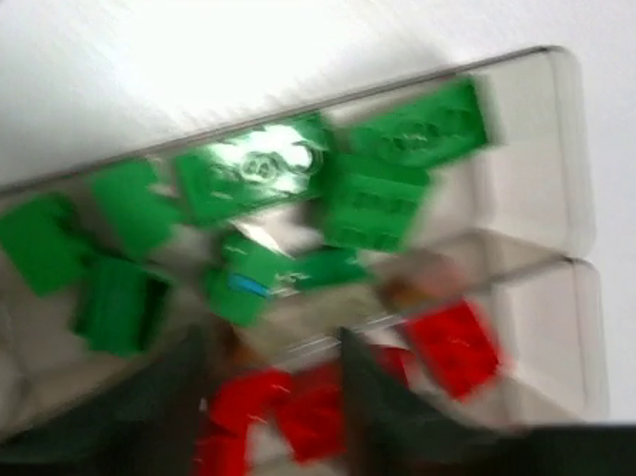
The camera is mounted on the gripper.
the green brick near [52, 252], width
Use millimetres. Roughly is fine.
~26 mm.

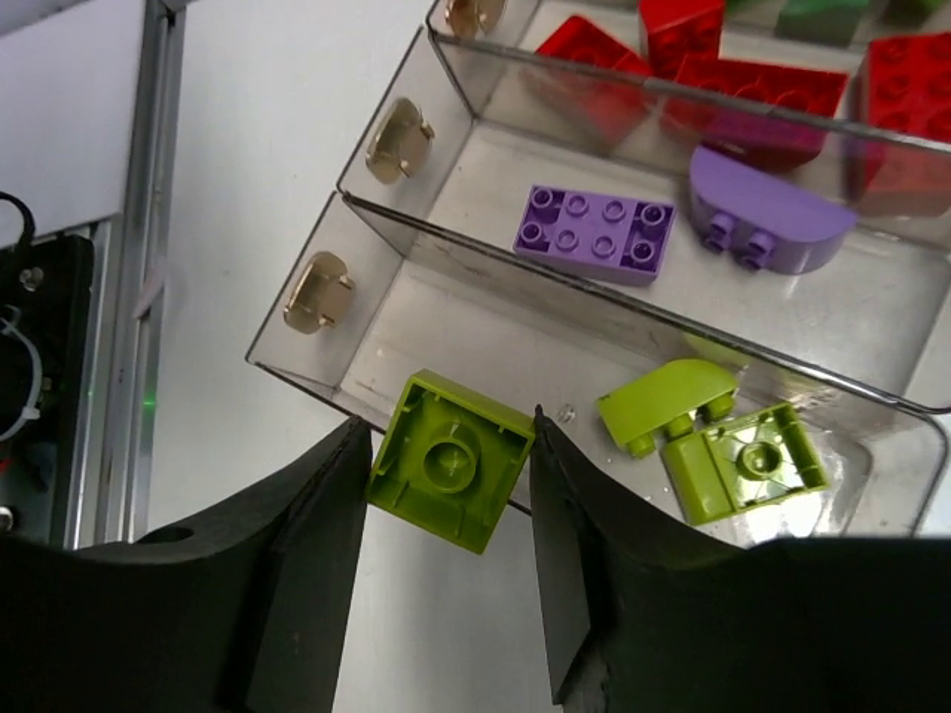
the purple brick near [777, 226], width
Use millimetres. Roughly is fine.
~36 mm.

